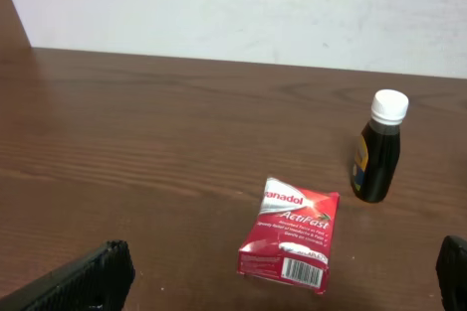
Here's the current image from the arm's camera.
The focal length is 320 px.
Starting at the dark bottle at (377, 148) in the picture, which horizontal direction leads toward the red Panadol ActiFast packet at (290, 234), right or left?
left
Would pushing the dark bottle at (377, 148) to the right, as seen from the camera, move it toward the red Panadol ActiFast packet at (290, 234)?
no
